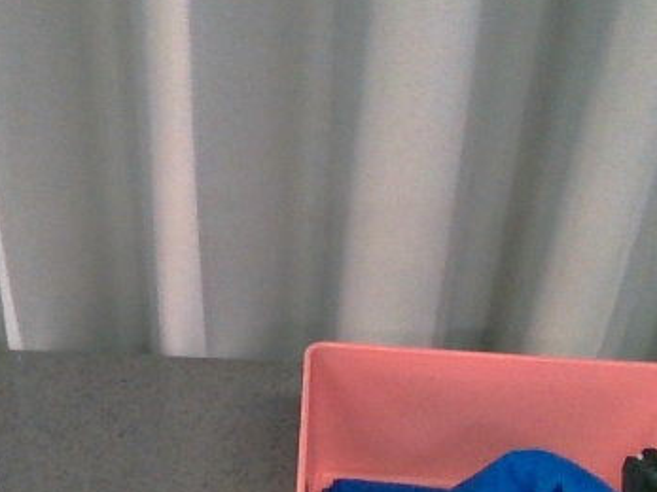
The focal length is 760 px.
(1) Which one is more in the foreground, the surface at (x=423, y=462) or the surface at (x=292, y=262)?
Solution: The surface at (x=423, y=462)
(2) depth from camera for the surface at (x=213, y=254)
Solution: 24.3 inches
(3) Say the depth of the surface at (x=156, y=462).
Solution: 20.7 inches
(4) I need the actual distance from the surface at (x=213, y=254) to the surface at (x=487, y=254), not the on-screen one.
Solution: 9.1 inches
